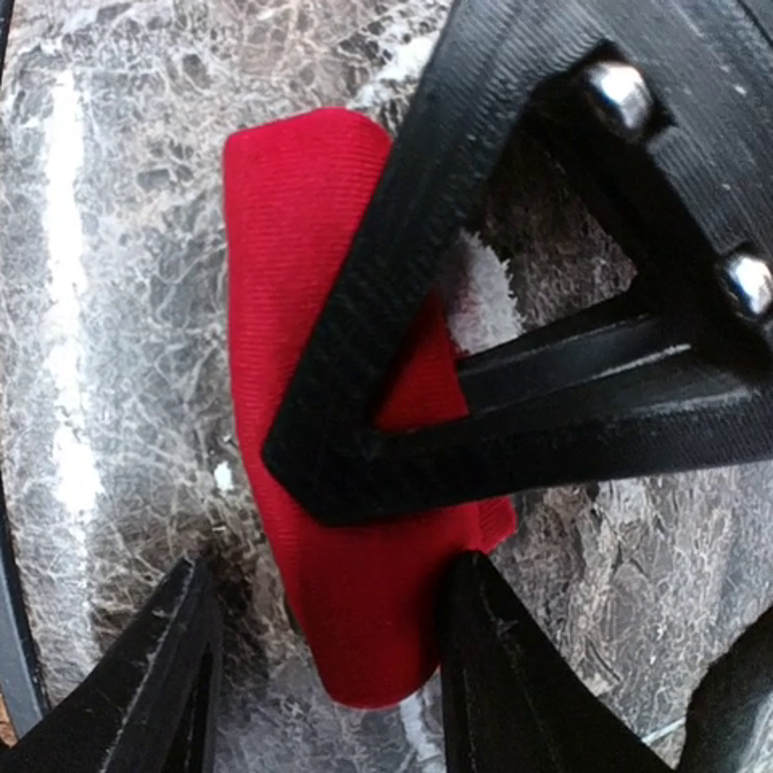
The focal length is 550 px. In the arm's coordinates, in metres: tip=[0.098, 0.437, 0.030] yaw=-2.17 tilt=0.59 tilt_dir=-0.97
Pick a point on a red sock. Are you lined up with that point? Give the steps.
Red sock: pixel (376, 596)
Where the gripper would land: (332, 584)
Error right in the image ≈ 0.006 m
Error up in the image ≈ -0.001 m
Image right, in the arm's axes = (cos(yaw), sin(yaw)) = (cos(-2.17), sin(-2.17)) = (-0.564, -0.826)
Image up, in the arm's axes = (-sin(yaw), cos(yaw)) = (0.826, -0.564)
Move = error right * image right + error up * image up = 0.006 * (-0.564, -0.826) + (-0.001) * (0.826, -0.564) = (-0.004, -0.004) m
Goal = tip + move = (0.098, 0.437) + (-0.004, -0.004) = (0.094, 0.433) m
Length of the move = sqrt((-0.004)^2 + (-0.004)^2) = 0.006 m
Lined up (within 0.02 m)? 0.006 < 0.02, so yes
